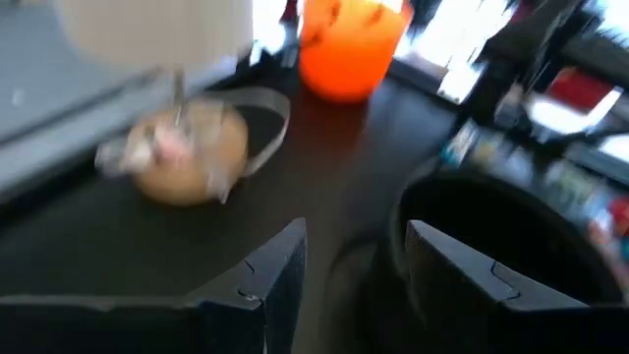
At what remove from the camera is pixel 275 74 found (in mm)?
575

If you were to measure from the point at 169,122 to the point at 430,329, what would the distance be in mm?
358

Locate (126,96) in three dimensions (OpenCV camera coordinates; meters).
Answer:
(-0.304, -0.133, 0.503)

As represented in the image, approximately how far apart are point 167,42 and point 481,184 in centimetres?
29.0

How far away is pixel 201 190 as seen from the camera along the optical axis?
36.0 cm

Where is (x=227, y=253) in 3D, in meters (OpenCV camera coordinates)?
(-0.096, 0.078, 0.339)

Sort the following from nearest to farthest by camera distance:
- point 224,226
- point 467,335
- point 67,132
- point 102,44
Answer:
point 467,335
point 102,44
point 224,226
point 67,132

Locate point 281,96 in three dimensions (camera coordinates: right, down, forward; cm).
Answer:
(-6.0, -13.9, 53.3)

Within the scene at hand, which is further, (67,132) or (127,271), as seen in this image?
(67,132)

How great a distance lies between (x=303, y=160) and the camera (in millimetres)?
445

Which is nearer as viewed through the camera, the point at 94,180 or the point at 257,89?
the point at 94,180

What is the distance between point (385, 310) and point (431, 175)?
4.84 inches

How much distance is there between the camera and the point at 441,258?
2.91 inches

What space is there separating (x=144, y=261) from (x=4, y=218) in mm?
150

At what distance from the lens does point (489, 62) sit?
20.93 inches

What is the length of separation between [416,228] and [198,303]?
2.73 inches

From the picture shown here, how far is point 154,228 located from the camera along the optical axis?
13.52 inches

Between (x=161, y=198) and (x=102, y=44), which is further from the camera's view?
(x=161, y=198)

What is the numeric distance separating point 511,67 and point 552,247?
347mm

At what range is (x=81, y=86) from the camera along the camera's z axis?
1.661 metres

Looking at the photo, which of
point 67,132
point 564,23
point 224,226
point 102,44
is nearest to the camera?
point 102,44

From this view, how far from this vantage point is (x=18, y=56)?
172.1 cm

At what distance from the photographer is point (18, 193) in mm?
328
